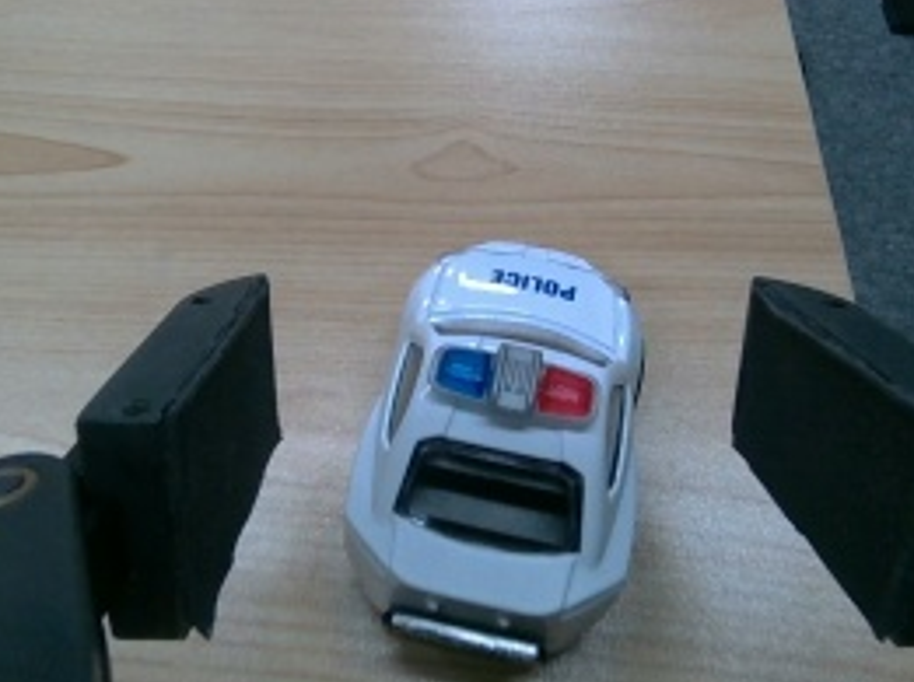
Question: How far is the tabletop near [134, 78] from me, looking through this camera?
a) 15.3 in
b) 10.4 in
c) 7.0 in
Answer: c)

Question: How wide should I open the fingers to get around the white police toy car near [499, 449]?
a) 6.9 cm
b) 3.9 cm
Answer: b)

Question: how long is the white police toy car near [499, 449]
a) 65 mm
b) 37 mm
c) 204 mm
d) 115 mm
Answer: a)

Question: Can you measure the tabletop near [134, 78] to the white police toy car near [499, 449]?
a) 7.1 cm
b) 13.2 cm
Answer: b)

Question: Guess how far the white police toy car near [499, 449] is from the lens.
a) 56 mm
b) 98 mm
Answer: b)

